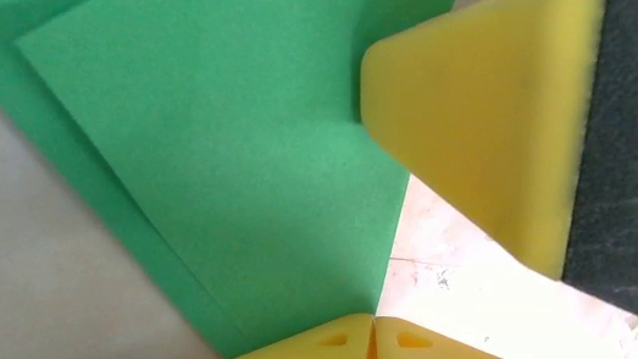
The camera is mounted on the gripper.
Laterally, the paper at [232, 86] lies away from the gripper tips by 2.0 centimetres left.
